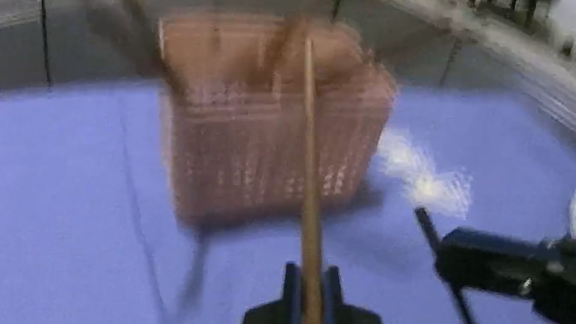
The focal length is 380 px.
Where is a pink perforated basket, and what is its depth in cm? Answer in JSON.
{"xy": [272, 147], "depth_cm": 24.9}
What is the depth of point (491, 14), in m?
0.773
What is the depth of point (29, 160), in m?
0.269
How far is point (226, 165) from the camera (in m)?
0.243
